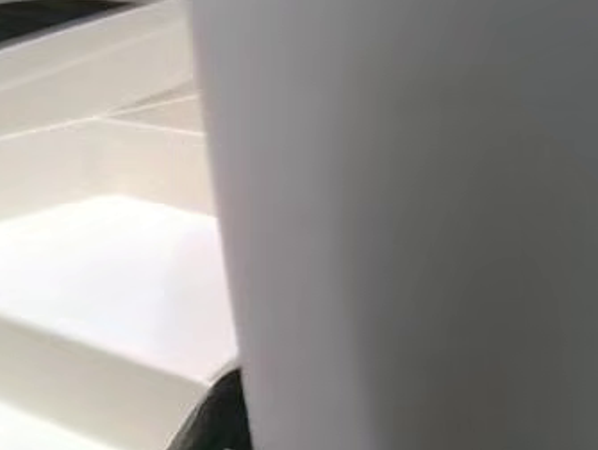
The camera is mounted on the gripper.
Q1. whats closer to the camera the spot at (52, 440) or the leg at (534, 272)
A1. leg at (534, 272)

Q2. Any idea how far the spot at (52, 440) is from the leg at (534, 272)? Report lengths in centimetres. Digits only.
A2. 15.4

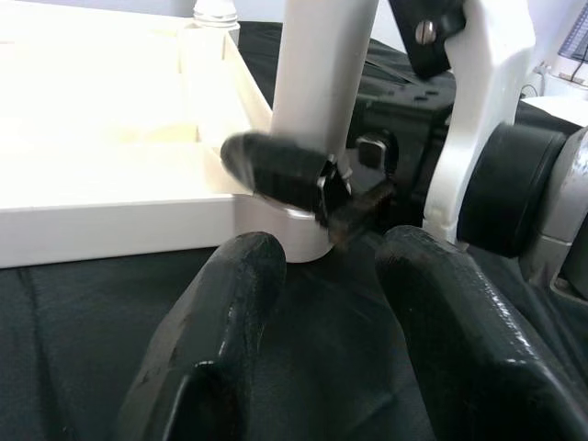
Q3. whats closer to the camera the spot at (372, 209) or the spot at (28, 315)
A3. spot at (372, 209)

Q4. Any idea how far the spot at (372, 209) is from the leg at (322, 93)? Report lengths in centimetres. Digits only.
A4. 4.7

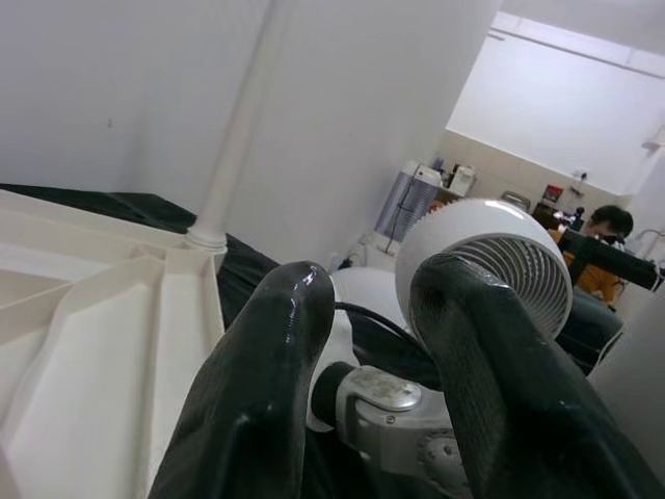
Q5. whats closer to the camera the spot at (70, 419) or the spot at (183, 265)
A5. spot at (70, 419)

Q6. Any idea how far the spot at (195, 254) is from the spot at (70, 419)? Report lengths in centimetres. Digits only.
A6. 24.8

